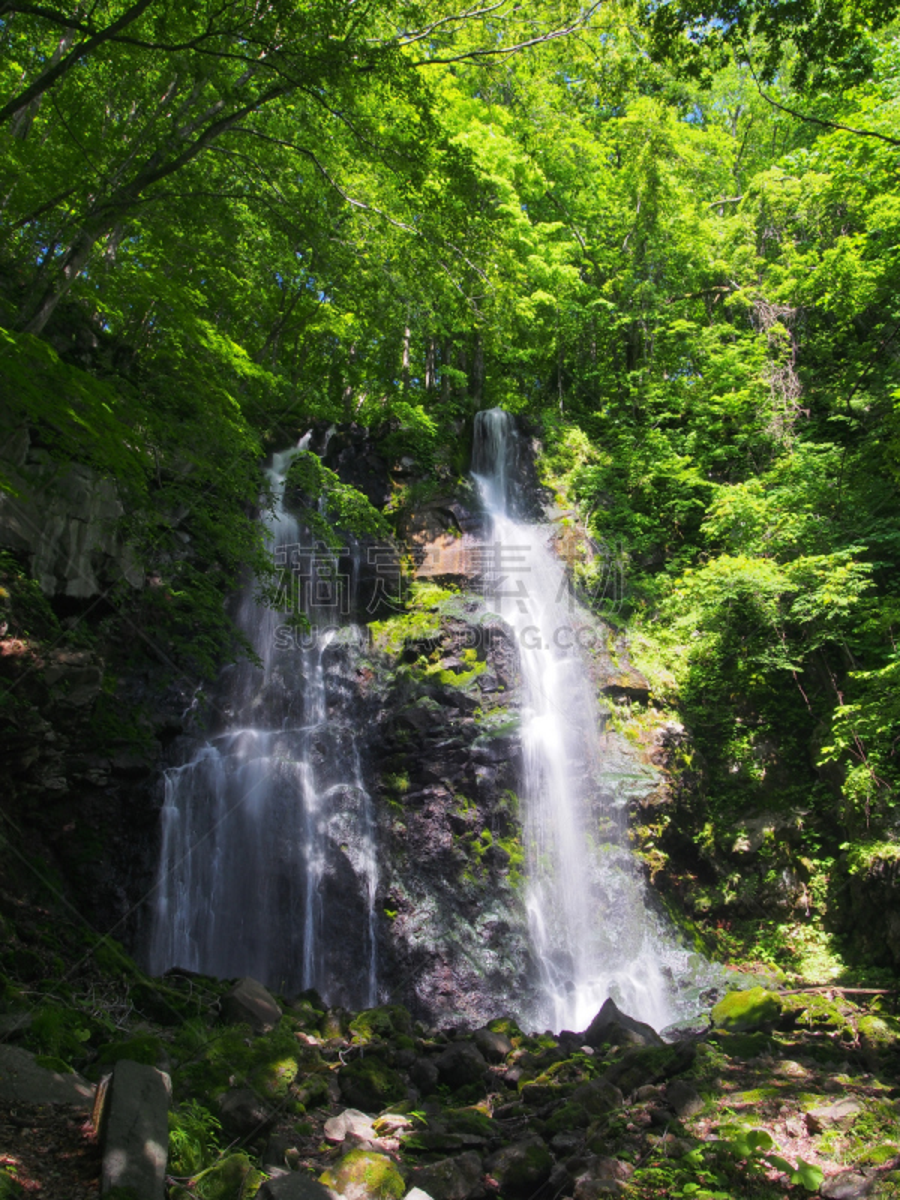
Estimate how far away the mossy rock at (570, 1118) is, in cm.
495.9
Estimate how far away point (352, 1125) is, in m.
4.672
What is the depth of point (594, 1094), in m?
5.137
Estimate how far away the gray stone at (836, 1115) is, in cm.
447.3
